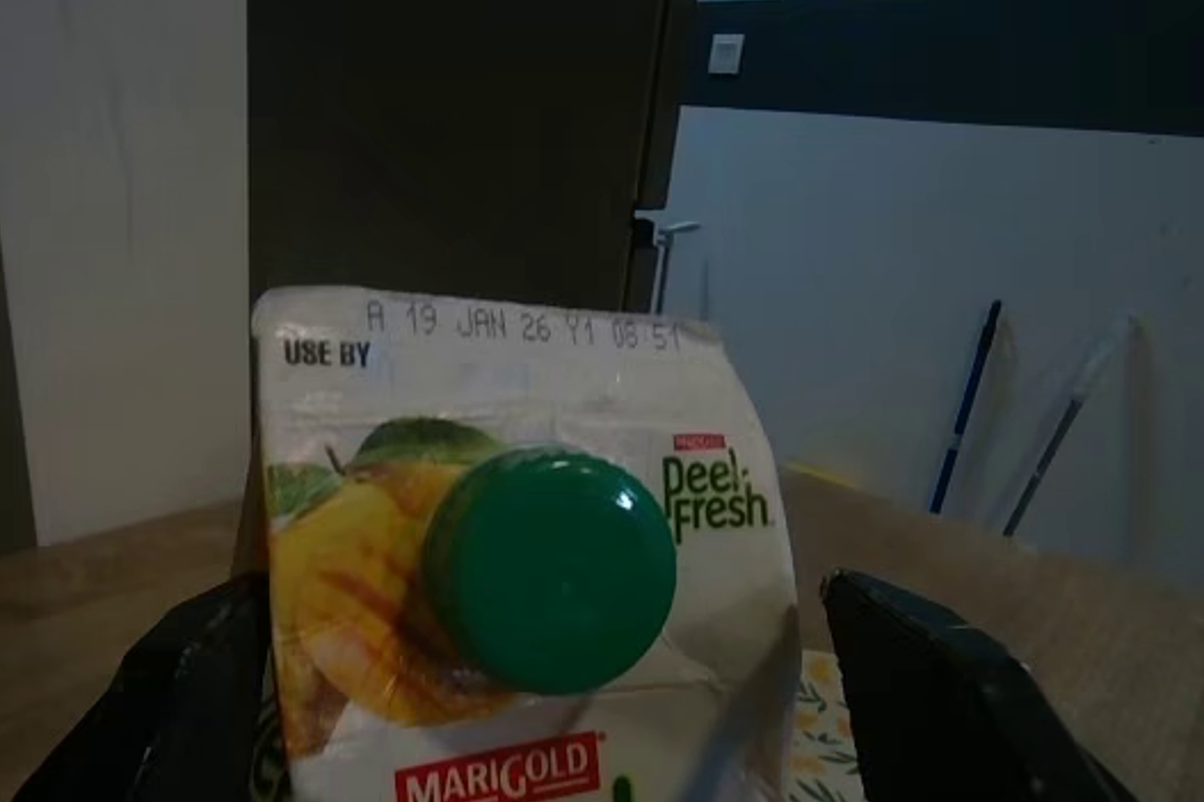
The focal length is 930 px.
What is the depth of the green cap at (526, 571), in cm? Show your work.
Physical span ≈ 2.7 cm
Edge pixels: (423, 571), (675, 571)
Span in pixels = 675 − 423 = 252 px
Distance from the camera = focal length × physical span / span in pixels = 930 × 2.7 / 252 = 10.0 cm
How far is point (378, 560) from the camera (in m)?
0.10
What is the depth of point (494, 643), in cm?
9.5
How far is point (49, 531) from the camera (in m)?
0.52
